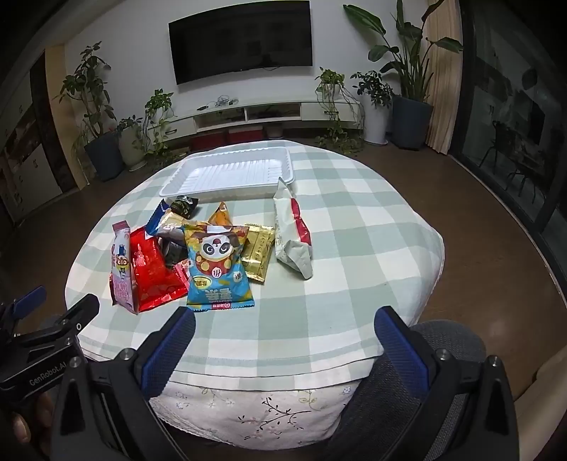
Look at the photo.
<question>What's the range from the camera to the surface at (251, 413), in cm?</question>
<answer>It's about 15.5 cm away.</answer>
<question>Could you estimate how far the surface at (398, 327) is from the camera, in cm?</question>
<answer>8.1 cm from the camera.</answer>
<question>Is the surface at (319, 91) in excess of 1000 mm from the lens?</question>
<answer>yep</answer>
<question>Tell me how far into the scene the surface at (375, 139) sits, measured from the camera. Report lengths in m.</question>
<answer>Looks like 1.759 m.</answer>
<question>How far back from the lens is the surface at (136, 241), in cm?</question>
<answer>Somewhere near 24.5 cm.</answer>
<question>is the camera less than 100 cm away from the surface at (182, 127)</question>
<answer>nope</answer>
